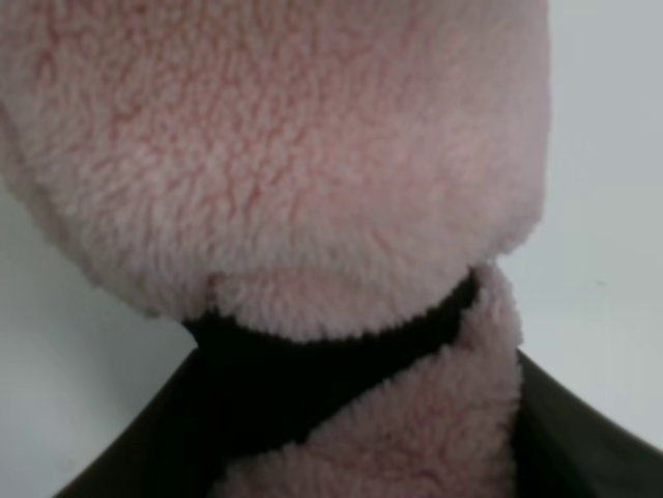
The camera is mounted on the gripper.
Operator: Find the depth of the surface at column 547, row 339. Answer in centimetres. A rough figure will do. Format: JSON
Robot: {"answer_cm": 25}
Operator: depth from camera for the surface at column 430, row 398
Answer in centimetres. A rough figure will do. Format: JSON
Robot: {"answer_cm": 9}
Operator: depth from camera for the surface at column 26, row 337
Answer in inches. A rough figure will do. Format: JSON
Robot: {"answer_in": 9}
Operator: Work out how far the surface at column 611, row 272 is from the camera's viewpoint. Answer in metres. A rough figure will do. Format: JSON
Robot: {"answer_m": 0.26}
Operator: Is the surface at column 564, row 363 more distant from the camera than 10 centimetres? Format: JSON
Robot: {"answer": true}
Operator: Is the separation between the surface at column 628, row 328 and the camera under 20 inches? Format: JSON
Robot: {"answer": true}
